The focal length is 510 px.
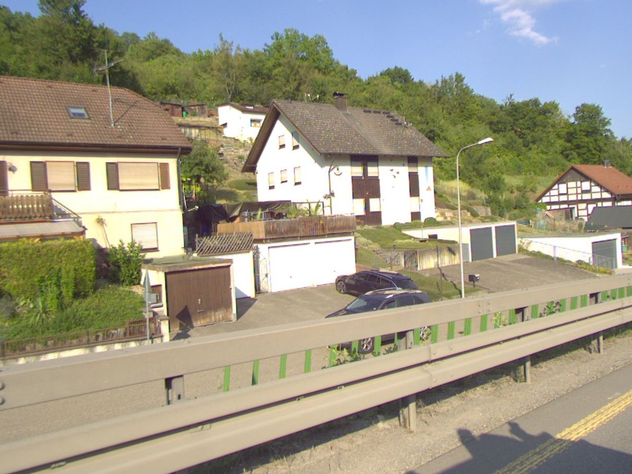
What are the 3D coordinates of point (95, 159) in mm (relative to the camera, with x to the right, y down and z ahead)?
(-9735, -3279, 22468)

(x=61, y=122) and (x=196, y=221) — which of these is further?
(x=196, y=221)

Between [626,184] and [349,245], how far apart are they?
49479 millimetres

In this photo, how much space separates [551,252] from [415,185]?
11879 millimetres

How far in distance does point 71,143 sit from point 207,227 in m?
12.7

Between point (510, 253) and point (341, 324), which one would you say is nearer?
point (341, 324)

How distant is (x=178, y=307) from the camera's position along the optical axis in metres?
19.6

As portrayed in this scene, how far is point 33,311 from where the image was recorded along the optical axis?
16.8m

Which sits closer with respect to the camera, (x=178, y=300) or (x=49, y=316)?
(x=49, y=316)

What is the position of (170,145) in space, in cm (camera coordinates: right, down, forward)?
(-682, -413, 2400)

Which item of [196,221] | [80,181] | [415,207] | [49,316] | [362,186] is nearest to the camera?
[49,316]

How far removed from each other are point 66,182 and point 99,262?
3.71m

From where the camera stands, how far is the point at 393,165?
42.6 m

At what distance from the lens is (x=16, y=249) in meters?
17.1

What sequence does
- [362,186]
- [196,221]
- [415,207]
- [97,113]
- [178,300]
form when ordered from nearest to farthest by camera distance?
1. [178,300]
2. [97,113]
3. [196,221]
4. [362,186]
5. [415,207]

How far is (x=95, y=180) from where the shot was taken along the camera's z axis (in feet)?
73.7

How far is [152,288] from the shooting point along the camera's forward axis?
19.0 m

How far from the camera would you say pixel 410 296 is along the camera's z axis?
727 inches

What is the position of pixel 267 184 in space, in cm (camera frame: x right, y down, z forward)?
(-431, -447, 4517)

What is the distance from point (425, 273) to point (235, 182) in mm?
23593

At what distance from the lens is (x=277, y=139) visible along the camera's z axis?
43345 millimetres

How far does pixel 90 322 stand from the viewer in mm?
17356

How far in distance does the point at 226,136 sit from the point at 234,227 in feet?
127
